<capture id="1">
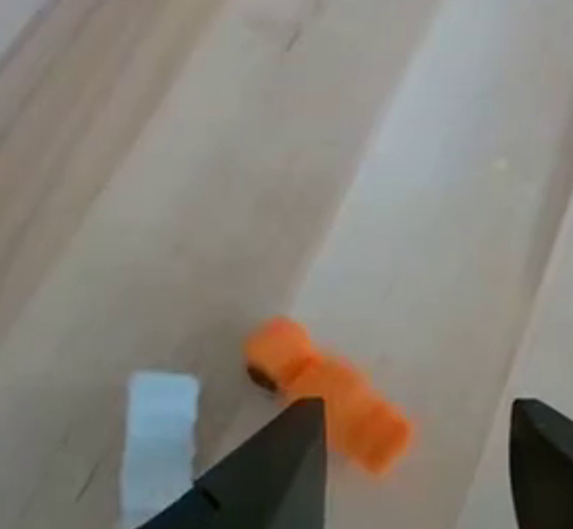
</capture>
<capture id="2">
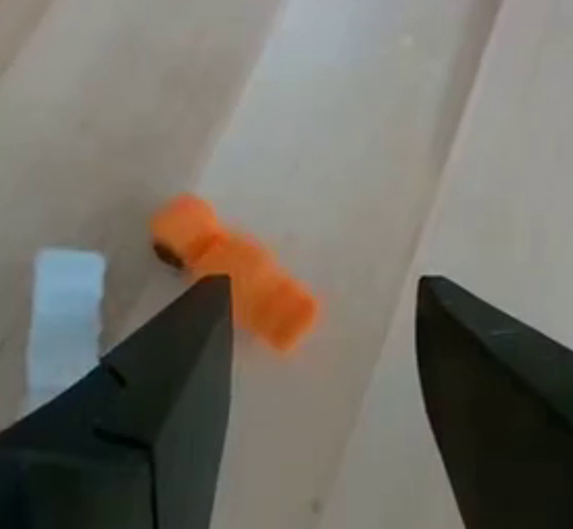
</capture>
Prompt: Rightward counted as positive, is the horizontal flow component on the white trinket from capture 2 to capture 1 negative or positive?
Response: Positive.

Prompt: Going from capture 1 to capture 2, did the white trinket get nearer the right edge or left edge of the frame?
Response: Left edge.

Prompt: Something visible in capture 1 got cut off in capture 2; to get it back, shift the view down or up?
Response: Up.

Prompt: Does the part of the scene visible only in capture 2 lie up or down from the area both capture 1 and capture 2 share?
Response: Down.

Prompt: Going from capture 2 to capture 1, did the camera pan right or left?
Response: Left.

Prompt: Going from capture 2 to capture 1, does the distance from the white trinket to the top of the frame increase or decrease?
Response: Increase.

